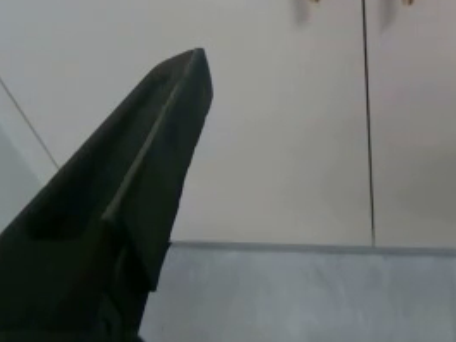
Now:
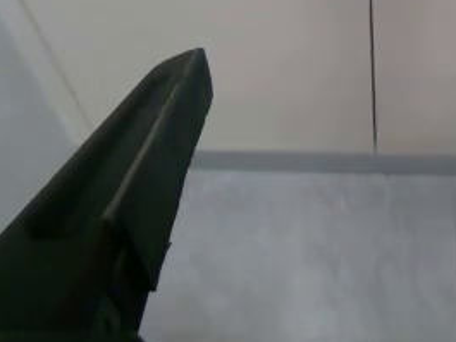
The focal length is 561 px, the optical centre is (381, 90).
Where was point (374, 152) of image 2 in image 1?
[371, 241]
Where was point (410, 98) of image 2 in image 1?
[407, 202]
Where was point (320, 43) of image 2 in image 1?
[319, 159]
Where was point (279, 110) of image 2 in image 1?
[279, 211]
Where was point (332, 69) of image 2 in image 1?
[331, 179]
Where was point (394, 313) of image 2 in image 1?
out of view
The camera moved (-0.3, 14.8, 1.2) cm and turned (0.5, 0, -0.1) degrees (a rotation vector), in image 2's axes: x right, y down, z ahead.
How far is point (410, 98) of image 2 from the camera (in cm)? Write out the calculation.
Match in image 1: (407, 202)
Lens distortion: small
Without the rotation = (407, 202) rotated by (-0.5, 0, 0.1) degrees = (407, 207)
Shift in y = 207 - 98 = 109 px
Pixels from centre = 207 - 90 = 117 px
Depth = (focal length × move down - pixels from centre × move ahead) / shift = (561 × 14.8 - 117 × 1.2) / 109 = (8302.8 - 140.4) / 109 = 8162.4 / 109 = 74.9 cm
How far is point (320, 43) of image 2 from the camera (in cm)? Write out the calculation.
Match in image 1: (319, 159)
Lens distortion: small
Without the rotation = (319, 159) rotated by (-0.5, 0, 0.1) degrees = (319, 164)
Shift in y = 164 - 43 = 121 px
Pixels from centre = 164 - 90 = 74 px
Depth = (focal length × move down - pixels from centre × move ahead) / shift = (561 × 14.8 - 74 × 1.2) / 121 = (8302.8 - 88.8) / 121 = 8214 / 121 = 67.9 cm
